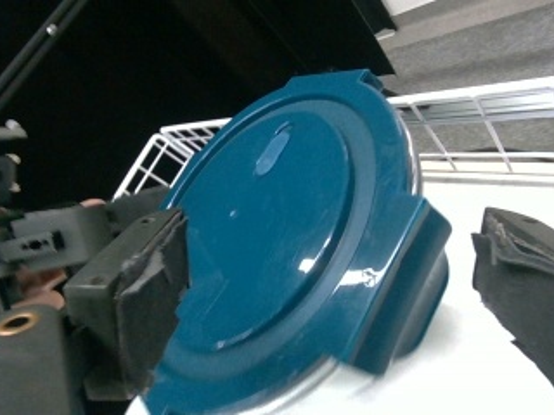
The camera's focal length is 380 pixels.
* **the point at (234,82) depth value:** 4 ft
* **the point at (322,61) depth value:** 5 ft
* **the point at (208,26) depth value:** 4 ft
